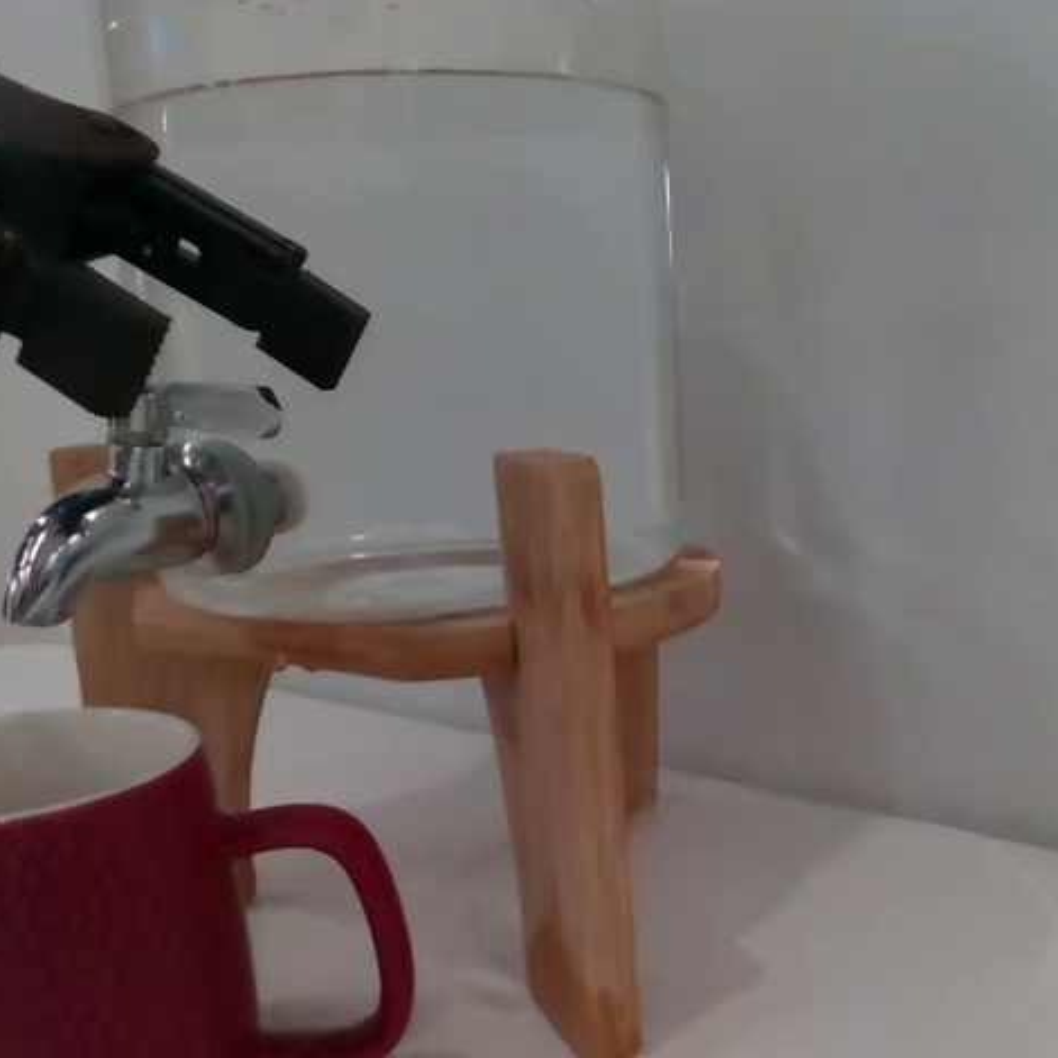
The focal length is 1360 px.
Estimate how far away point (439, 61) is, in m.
0.324
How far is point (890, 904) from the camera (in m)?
0.418
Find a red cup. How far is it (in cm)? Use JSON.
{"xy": [61, 913], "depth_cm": 26.0}
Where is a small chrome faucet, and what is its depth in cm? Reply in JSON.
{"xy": [176, 502], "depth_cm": 32.6}
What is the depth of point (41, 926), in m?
0.259
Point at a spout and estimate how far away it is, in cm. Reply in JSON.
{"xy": [111, 531], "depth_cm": 31.5}
